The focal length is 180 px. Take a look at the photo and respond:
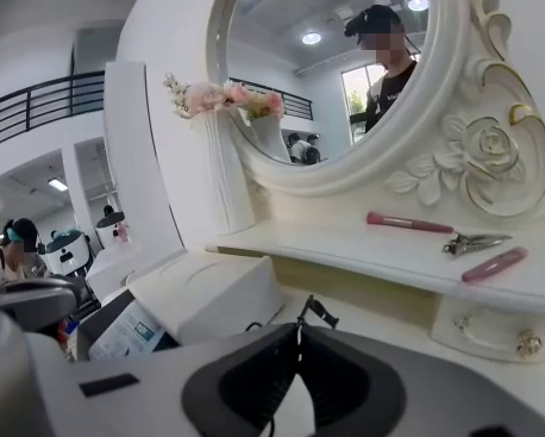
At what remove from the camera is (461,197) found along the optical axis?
0.142m

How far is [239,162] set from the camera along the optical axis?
36.1 cm

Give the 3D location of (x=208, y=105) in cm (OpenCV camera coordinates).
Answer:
(-12.1, -20.7, 30.6)

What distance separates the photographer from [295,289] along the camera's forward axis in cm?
27.2

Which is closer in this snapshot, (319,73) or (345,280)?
(345,280)

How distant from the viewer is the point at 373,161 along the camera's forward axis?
207 mm

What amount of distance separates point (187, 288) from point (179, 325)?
3.75 inches

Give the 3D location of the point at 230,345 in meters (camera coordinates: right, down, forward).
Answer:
(-0.022, 0.058, 0.072)

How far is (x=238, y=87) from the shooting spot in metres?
0.305

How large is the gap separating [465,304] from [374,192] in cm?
18.0

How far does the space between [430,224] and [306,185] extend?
194mm

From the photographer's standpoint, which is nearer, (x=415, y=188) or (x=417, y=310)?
(x=417, y=310)

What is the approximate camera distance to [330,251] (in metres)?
0.188

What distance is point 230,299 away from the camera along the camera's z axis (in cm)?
17.4

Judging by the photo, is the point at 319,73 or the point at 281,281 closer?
the point at 281,281

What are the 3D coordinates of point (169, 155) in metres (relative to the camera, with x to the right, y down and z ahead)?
(-0.508, -0.313, 0.837)

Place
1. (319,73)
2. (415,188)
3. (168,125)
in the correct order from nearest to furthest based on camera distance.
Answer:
(415,188) < (168,125) < (319,73)

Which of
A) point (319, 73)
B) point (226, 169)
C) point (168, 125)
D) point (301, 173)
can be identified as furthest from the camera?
point (319, 73)

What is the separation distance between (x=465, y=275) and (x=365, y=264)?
8.3cm

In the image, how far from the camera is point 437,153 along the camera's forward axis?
0.153m

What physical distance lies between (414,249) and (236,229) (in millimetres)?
299

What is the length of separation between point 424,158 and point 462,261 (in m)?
0.133

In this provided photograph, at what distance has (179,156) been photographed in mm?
725
